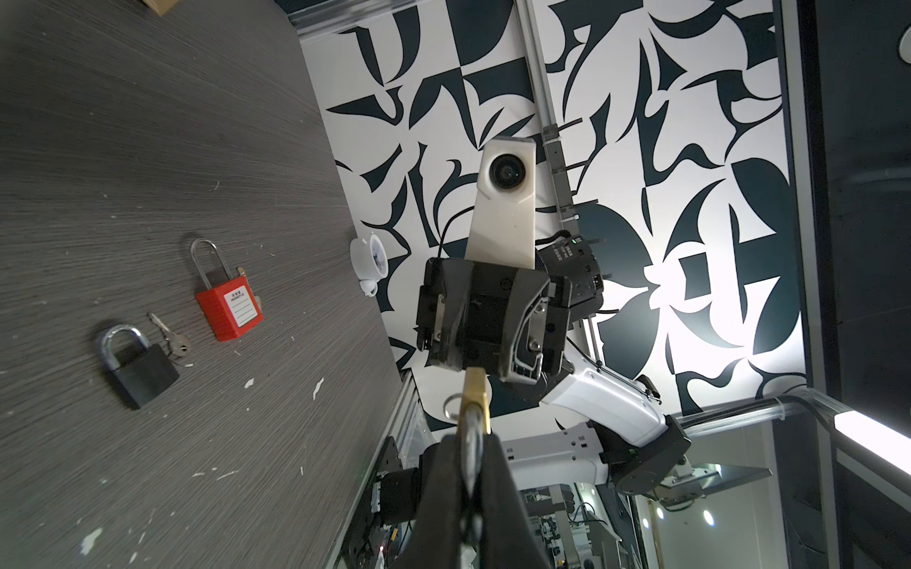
Question: Suppose a toy car drives from the black padlock seen at (147, 374) straight to the photo's left side. Does it have to cross the middle of the photo? Format: JSON
Answer: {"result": "no"}

Question: To back away from the black padlock seen at (147, 374), should the gripper move toward the left or right side of the image? Format: JSON
Answer: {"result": "right"}

Question: Which way should the wrist camera pan, right or left, to push the small key seen at (178, 342) out of the image soonest? Format: JSON
Answer: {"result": "right"}

